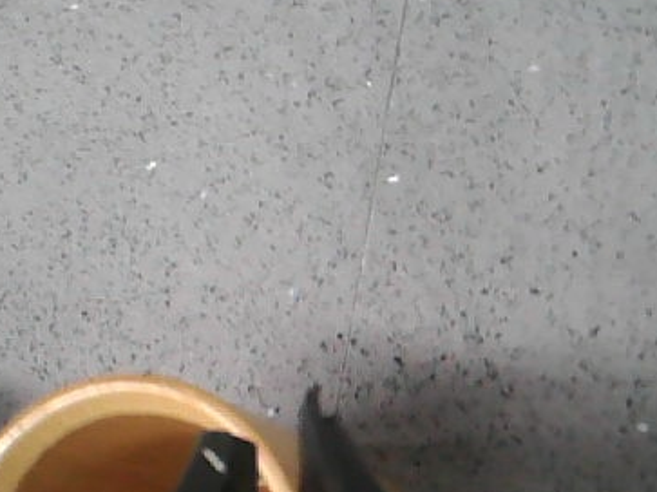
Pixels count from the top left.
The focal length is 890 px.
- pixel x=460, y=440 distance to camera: 291 millimetres
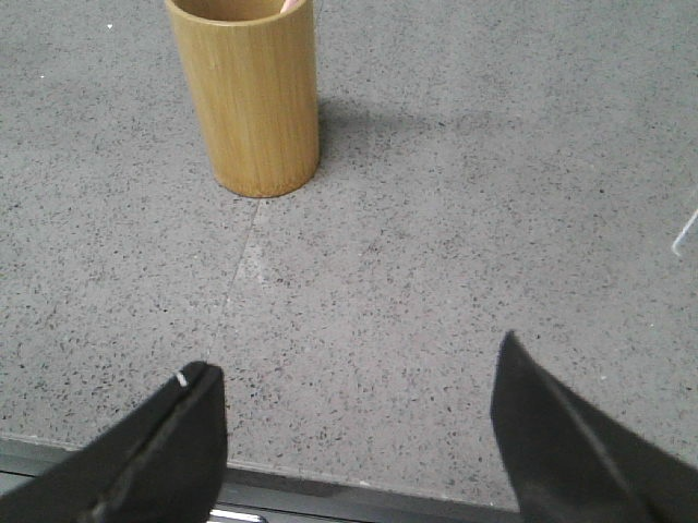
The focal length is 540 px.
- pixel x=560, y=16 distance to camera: 514 millimetres
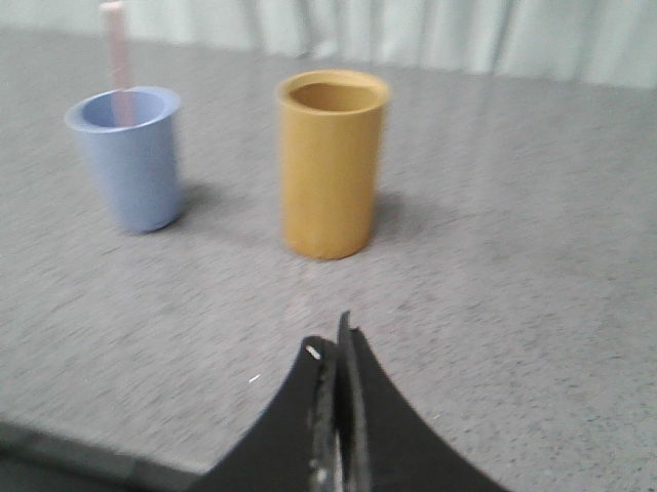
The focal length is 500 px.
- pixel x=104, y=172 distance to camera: 403 millimetres
